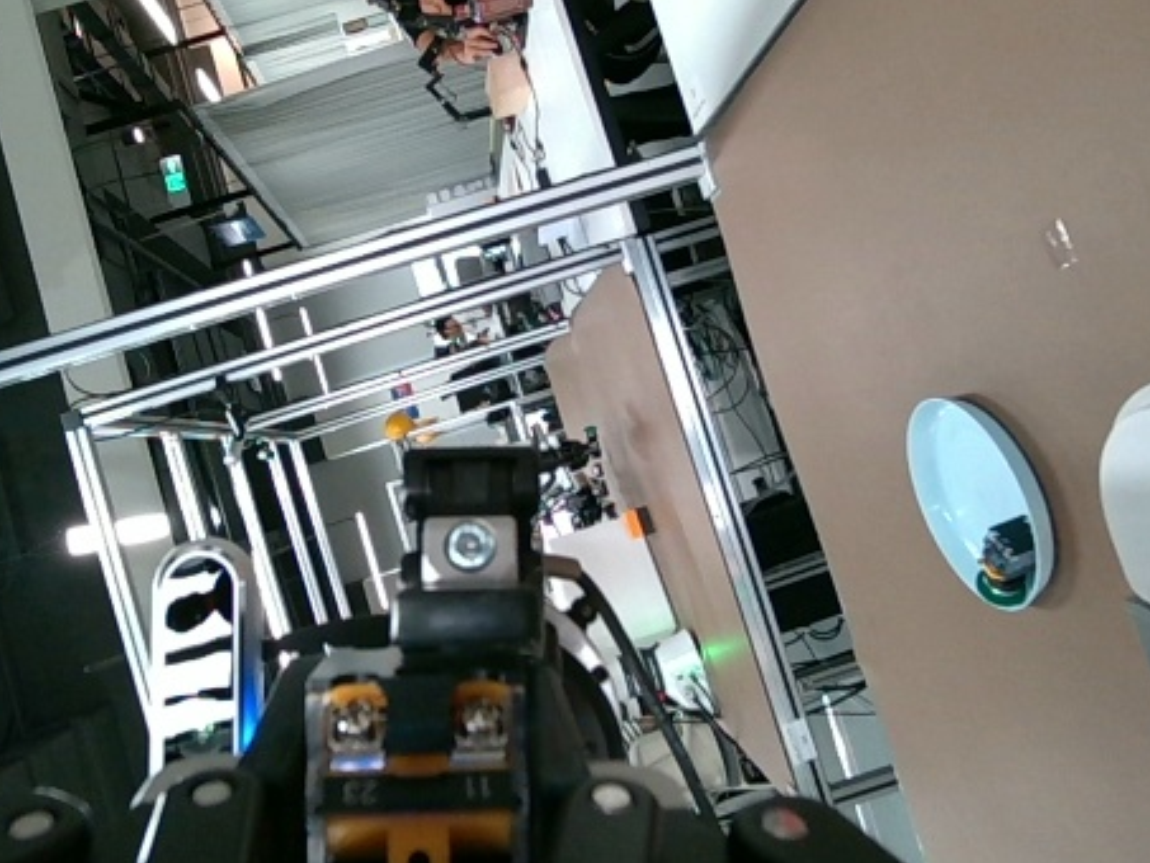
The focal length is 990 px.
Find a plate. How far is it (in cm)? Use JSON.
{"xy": [978, 488], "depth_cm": 80.8}
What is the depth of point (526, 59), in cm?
247.9
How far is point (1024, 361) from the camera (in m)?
0.711
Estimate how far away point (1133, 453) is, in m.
0.375
